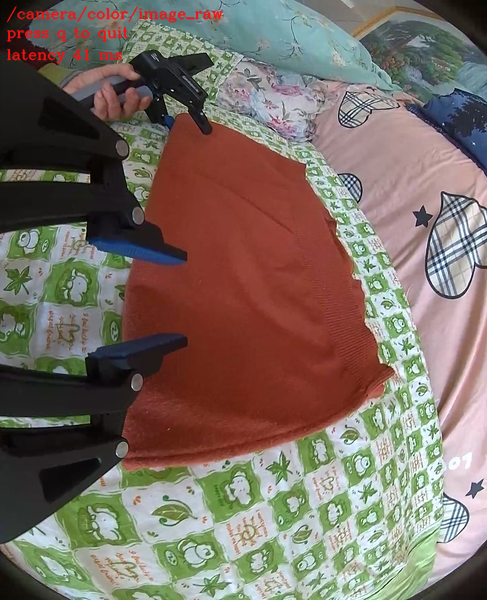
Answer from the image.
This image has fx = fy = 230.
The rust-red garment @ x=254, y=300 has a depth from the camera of 227 millimeters.
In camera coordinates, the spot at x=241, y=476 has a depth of 130 millimeters.
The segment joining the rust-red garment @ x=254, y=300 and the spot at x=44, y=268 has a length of 194 millimeters.
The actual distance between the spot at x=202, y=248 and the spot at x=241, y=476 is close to 201 millimeters.
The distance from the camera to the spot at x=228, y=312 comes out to 202 millimeters.
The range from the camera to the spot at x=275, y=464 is 149 millimeters.
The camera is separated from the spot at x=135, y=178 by 222 millimeters.
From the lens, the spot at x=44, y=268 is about 131 millimeters away.
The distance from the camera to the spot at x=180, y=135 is 282 millimeters.
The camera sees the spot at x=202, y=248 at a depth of 218 millimeters.
